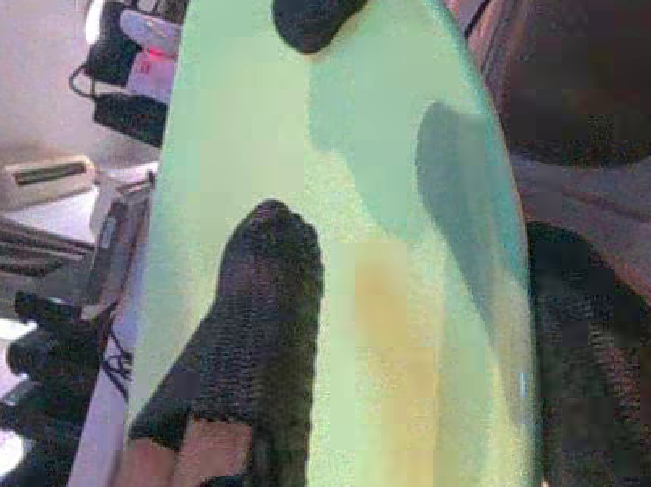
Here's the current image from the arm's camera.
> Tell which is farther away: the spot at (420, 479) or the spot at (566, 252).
spot at (420, 479)
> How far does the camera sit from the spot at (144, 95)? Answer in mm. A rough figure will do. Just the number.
646
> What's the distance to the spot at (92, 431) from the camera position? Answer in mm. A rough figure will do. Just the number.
640
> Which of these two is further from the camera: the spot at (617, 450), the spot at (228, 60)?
spot at (228, 60)
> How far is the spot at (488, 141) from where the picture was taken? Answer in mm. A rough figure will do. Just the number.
91
